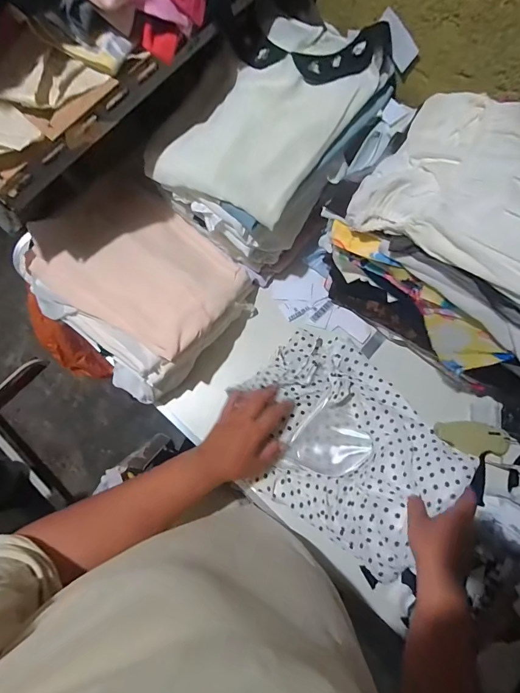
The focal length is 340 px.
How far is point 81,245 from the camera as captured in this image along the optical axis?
57.8 cm

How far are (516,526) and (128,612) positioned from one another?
538mm

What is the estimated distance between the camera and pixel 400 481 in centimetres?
52.7

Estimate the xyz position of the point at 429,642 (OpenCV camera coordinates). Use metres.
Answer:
(0.178, 0.310, 0.362)

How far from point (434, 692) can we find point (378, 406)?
13.26 inches

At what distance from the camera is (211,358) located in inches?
23.10

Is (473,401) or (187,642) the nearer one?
(187,642)

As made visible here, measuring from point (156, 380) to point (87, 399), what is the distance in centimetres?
93.1

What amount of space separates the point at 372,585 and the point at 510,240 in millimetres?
510

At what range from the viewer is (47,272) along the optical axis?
1.778ft

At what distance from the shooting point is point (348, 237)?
0.482 meters

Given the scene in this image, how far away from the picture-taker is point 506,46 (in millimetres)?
413

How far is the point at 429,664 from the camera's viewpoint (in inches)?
13.81

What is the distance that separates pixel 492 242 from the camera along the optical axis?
382mm

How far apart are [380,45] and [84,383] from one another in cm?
130.7

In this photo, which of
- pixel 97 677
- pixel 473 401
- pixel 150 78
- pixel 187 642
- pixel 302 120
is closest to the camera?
pixel 97 677

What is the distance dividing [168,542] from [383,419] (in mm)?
377

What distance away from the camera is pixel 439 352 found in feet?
1.614

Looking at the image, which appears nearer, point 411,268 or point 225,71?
point 411,268

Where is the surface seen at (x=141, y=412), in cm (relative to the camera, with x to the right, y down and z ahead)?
(-43.4, 24.2, 126.2)

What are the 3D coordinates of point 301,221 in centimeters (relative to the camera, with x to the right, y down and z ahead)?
(6.9, -20.7, 57.4)

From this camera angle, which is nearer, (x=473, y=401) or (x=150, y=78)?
(x=150, y=78)

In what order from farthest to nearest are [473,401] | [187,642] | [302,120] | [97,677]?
[473,401] > [302,120] > [187,642] > [97,677]
